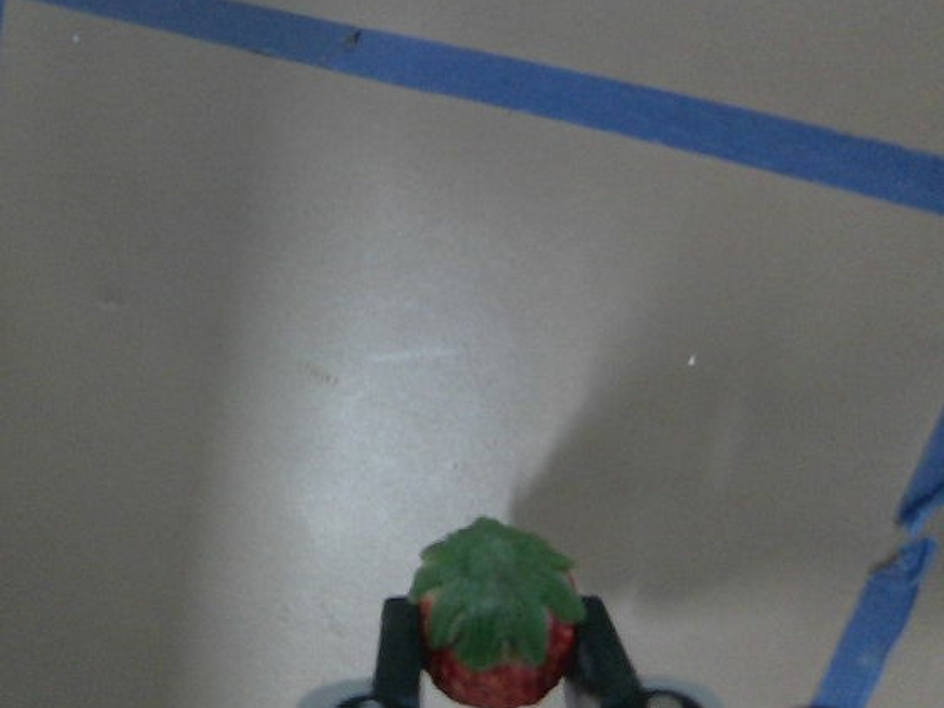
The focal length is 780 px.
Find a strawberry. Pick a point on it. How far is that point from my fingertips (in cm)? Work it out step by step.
Where the fingertips would meet: at (492, 646), depth ~ 16.0 cm
Strawberry: at (496, 597), depth ~ 13.2 cm
Ahead = object depth - fingertip depth = 13.2 - 16.0 = -2.8 cm
Right of the fingertips ~ -0.2 cm
Down from the fingertips ~ -1.8 cm
Straight-line distance = sqrt(ahead**2 + right**2 + down**2) = sqrt((-2.8)**2 + (-0.2)**2 + (-1.8)**2) = 3.3 cm
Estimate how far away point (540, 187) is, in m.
0.162
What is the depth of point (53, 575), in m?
0.223
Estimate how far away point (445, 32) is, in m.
0.163
